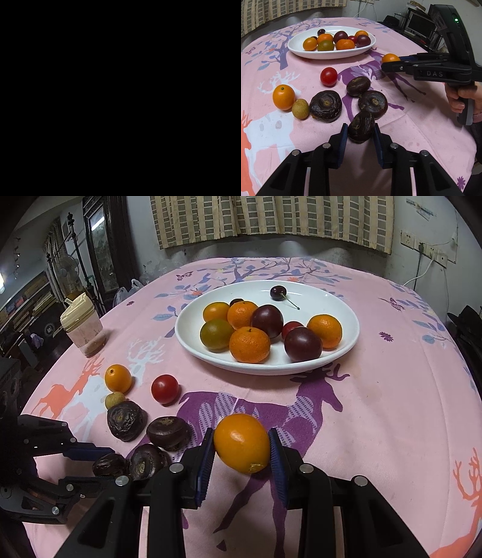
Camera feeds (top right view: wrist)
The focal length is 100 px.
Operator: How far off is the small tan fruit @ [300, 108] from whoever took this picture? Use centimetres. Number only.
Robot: 11.3
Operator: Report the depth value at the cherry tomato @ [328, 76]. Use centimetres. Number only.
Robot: 15.5
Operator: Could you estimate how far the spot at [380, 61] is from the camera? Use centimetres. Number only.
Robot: 24.1
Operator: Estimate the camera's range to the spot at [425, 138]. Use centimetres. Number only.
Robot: 13.2
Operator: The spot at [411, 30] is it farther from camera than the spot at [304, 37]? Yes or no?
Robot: Yes.
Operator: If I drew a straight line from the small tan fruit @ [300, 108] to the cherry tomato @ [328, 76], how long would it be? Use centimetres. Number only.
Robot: 6.8
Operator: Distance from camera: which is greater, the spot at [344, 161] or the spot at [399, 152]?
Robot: spot at [344, 161]
